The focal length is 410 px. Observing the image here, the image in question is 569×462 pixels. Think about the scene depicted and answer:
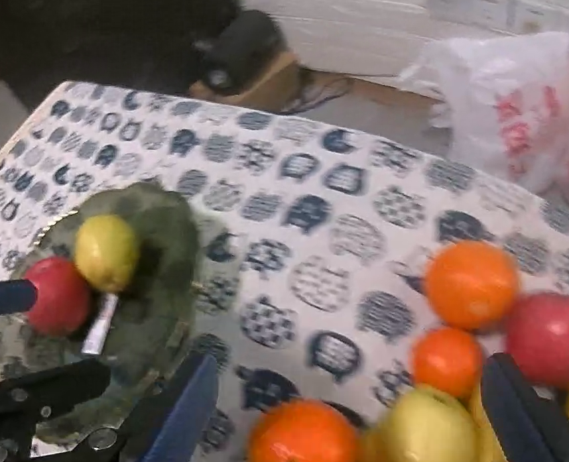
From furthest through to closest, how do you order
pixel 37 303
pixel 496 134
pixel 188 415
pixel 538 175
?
1. pixel 538 175
2. pixel 496 134
3. pixel 37 303
4. pixel 188 415

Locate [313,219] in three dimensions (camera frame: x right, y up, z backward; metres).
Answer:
(0.023, 0.009, -0.322)

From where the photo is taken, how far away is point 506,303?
8.80 inches

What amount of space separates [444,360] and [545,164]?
61.6 cm

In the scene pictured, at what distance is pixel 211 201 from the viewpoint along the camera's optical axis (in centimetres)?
39.1

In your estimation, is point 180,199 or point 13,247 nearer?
point 180,199

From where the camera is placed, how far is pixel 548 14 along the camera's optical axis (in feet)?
1.789

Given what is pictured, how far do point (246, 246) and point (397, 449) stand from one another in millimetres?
202

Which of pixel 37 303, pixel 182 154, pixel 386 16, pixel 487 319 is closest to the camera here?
pixel 487 319

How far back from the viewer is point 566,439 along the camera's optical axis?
0.062 m

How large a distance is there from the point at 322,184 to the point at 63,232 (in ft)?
0.924

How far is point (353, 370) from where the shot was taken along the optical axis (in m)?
0.264

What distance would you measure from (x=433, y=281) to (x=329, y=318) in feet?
0.257

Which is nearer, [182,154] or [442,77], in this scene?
[182,154]

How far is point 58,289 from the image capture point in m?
0.317

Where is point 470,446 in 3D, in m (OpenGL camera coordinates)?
(0.095, -0.115, -0.178)

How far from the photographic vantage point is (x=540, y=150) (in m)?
0.626

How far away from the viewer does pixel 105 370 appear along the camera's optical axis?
0.158 m

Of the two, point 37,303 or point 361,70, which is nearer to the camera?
point 37,303

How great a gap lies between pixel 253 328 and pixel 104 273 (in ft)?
0.468

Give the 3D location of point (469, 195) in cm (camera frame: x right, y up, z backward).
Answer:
(14.8, 3.0, -30.6)

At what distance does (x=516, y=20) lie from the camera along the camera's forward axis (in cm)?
59.7

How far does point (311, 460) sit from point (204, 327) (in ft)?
0.467
